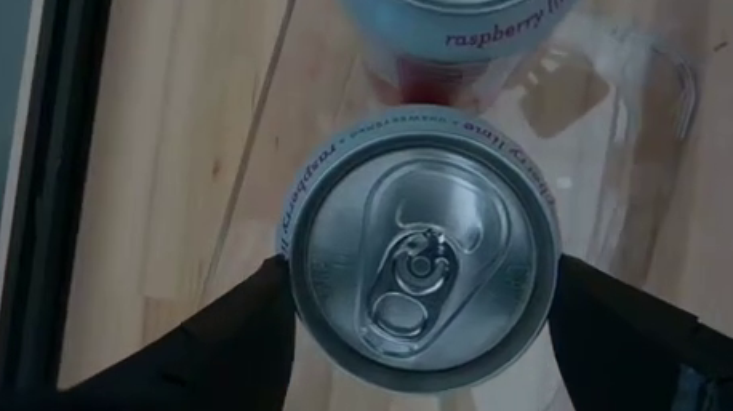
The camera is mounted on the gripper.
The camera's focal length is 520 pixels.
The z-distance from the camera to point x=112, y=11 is 9.4 inches.
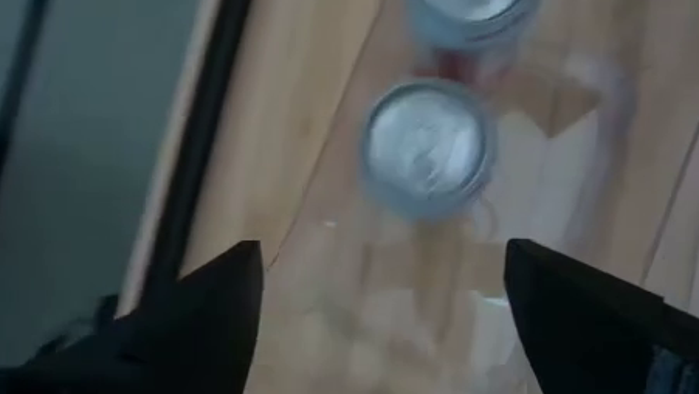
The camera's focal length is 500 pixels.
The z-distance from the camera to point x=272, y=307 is 13.7 inches.
